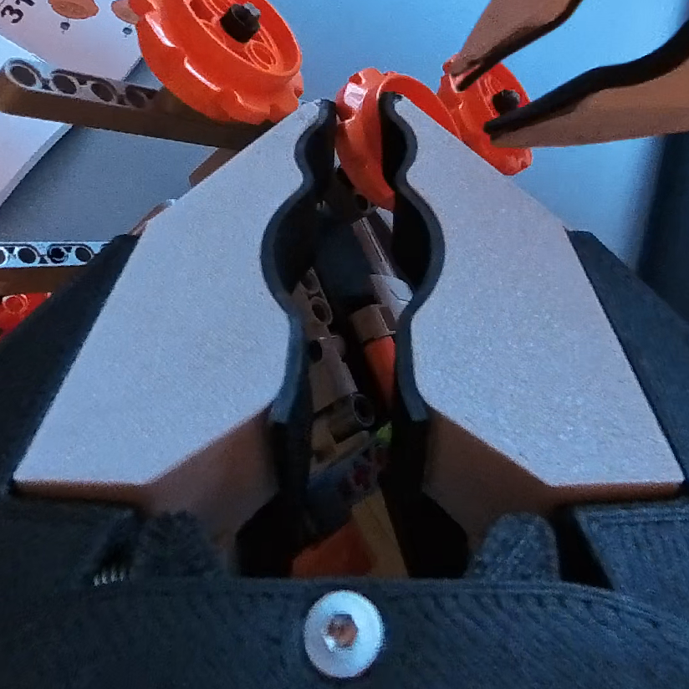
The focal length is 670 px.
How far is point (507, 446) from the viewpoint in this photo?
0.07 m

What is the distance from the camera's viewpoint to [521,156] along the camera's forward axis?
0.15 m

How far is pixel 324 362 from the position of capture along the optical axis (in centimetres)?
15.7

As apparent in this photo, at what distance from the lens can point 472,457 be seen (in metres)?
0.07

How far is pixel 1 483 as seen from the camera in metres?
0.07

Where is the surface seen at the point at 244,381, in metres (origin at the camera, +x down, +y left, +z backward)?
(0.003, 0.011, -0.078)

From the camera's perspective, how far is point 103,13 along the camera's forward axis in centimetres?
23.2

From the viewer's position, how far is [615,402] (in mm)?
75

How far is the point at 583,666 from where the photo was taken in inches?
2.20

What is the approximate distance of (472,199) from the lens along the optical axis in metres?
0.10
